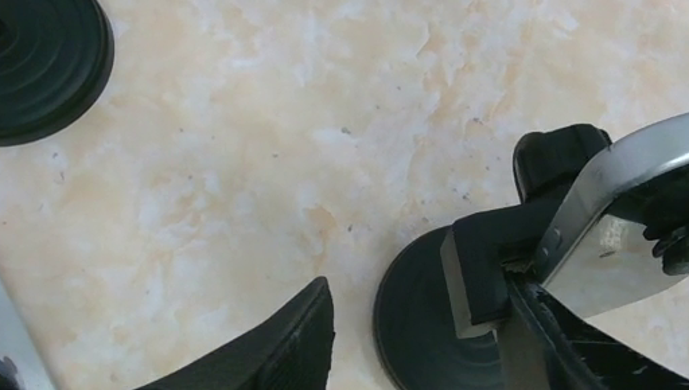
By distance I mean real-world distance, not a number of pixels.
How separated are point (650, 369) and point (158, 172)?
302 mm

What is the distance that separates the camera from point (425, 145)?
0.358 metres

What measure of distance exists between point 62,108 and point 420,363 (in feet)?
0.779

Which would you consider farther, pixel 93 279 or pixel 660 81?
pixel 660 81

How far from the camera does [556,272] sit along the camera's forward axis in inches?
4.50

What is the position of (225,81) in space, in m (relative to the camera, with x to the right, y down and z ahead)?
(-0.069, -0.067, 0.359)

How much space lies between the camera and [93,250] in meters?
0.328

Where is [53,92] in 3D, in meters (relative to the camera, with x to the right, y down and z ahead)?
(-0.154, -0.055, 0.335)

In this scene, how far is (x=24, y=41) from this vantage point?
0.338m

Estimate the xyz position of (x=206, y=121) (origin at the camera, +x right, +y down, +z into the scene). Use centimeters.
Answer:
(-7.8, -4.2, 35.2)

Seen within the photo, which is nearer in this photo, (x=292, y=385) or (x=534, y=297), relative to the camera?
(x=292, y=385)

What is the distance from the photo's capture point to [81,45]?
1.126 feet

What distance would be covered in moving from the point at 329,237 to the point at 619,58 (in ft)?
0.783

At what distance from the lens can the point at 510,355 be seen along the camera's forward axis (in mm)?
132

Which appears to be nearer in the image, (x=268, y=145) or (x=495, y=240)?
(x=495, y=240)

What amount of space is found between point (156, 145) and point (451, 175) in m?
0.172

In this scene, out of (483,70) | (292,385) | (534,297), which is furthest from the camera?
(483,70)

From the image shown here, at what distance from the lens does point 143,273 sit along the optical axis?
326 mm

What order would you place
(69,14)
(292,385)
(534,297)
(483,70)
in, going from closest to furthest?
(292,385)
(534,297)
(69,14)
(483,70)

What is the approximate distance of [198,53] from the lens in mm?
363

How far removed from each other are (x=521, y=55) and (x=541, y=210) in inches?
11.11

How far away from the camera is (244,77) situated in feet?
1.184

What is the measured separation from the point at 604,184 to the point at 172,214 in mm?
285
